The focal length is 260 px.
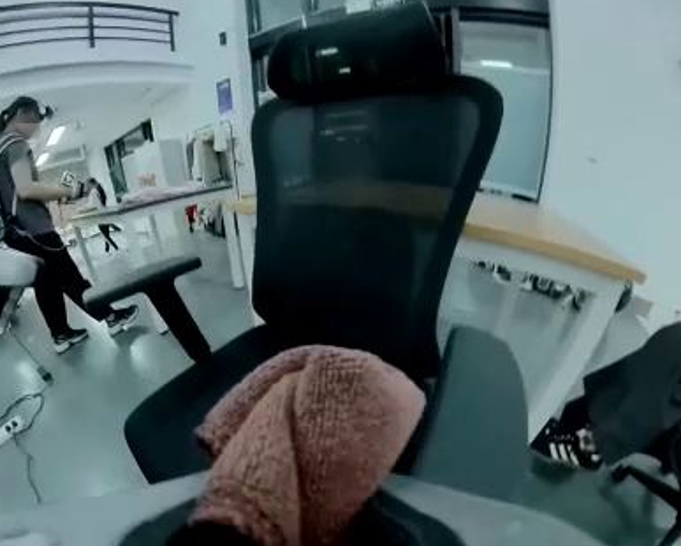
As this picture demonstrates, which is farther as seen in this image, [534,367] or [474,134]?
[534,367]

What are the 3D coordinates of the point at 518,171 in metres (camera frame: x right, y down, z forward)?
(1.748, -1.048, 2.469)

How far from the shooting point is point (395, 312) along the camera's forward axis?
52.3 cm

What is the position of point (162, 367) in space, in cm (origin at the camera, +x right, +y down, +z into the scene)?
(-90.0, 45.0, 110.8)

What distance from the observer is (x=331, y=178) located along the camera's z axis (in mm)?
540

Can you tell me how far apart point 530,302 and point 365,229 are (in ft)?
6.609

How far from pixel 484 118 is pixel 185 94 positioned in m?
4.657

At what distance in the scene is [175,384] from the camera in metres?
0.474

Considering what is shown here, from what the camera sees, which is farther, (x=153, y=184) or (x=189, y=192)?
(x=153, y=184)

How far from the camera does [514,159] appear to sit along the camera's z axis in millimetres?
2450

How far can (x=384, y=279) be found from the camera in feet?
1.706

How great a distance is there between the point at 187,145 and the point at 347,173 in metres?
3.863

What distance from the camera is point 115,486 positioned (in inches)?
20.44

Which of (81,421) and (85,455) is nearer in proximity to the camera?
(85,455)

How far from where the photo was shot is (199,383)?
486 millimetres

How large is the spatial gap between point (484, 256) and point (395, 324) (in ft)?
0.748

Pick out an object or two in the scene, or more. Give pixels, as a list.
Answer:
- bunched cloth (307, 442)

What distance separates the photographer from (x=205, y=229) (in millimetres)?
3722
